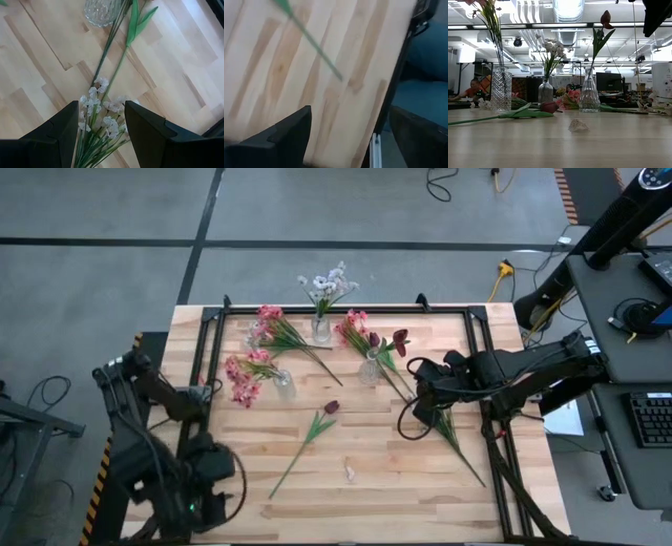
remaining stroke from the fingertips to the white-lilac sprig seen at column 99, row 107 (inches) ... 6.6
